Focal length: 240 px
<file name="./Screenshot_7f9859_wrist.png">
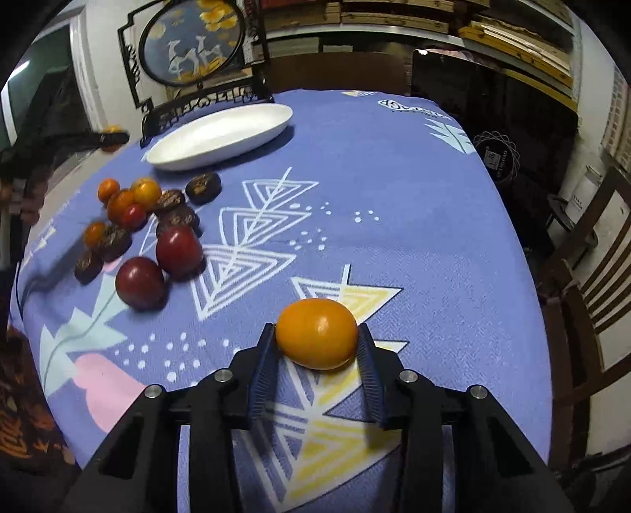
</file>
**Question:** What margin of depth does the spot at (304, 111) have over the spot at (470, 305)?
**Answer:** about 0.301 metres

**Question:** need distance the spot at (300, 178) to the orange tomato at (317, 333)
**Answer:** about 0.184 metres

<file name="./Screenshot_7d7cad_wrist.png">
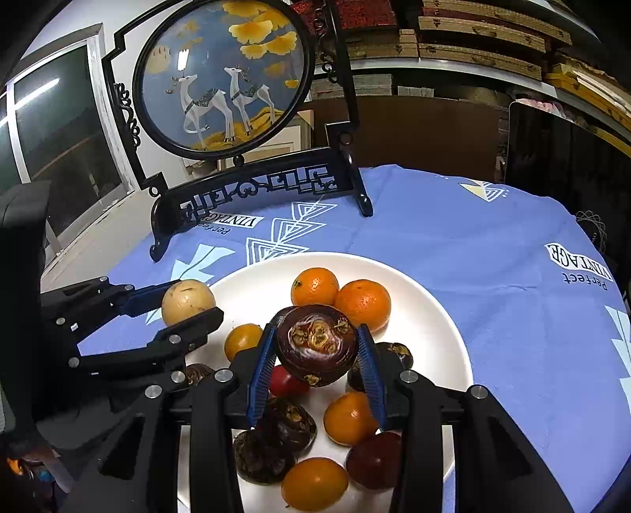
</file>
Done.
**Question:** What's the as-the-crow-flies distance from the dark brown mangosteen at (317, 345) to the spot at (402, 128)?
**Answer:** about 1.018 metres

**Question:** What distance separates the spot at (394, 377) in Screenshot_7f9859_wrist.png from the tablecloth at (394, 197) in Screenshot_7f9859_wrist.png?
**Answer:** about 0.168 metres

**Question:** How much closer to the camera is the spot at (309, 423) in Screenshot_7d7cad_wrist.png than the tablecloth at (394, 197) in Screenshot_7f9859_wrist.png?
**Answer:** 0.074 metres

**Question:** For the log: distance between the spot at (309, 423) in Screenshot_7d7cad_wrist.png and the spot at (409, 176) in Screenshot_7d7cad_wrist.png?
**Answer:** about 0.456 metres

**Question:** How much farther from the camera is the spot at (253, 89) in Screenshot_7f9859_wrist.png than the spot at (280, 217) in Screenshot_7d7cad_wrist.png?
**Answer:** 0.136 metres

